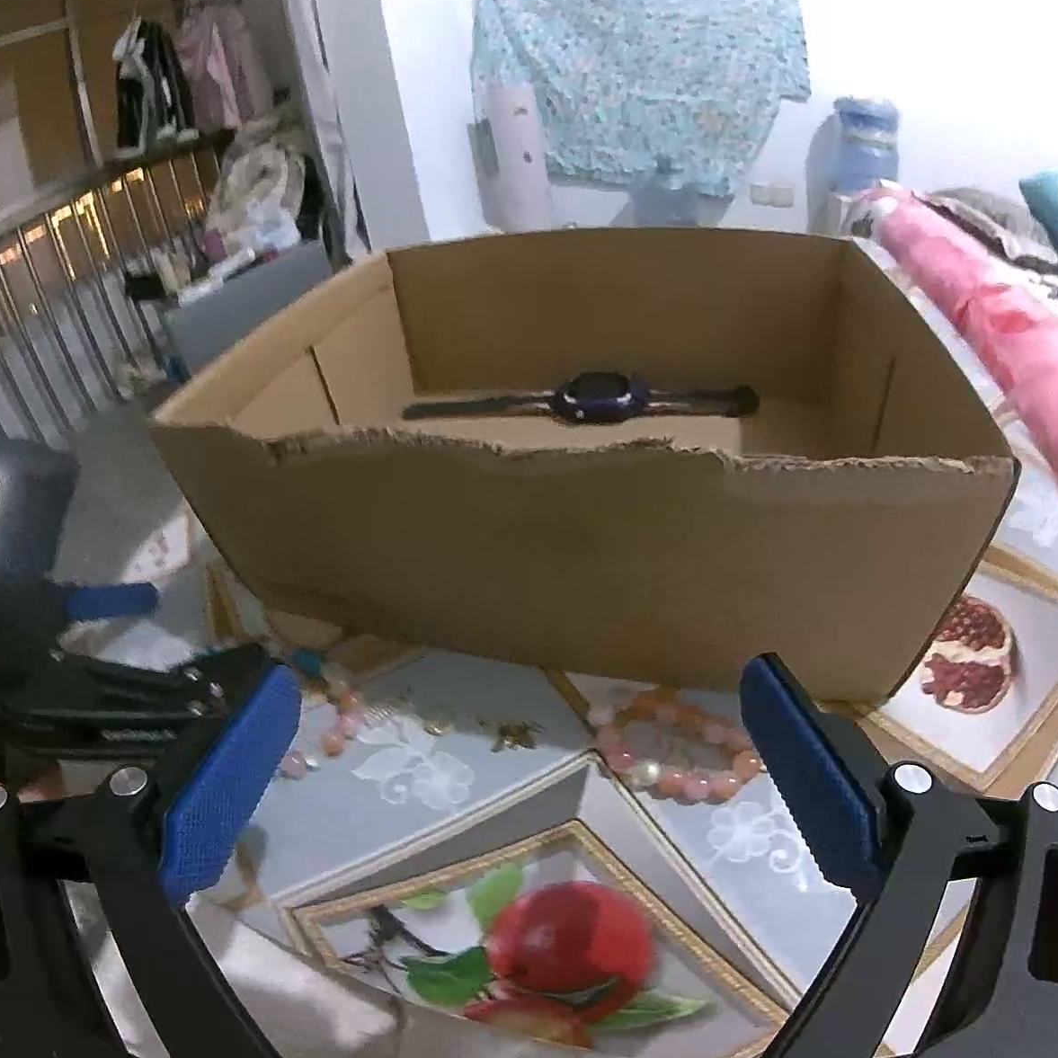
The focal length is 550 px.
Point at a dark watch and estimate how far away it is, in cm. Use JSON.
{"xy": [595, 398], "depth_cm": 36.1}
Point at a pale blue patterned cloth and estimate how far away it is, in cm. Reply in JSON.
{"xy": [650, 49], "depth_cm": 150.6}
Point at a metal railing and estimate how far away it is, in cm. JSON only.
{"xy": [66, 350], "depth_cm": 173.4}
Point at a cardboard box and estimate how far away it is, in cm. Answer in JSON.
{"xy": [585, 520], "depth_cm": 15.4}
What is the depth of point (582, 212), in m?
2.06
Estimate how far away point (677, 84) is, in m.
1.57
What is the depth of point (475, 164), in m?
1.94
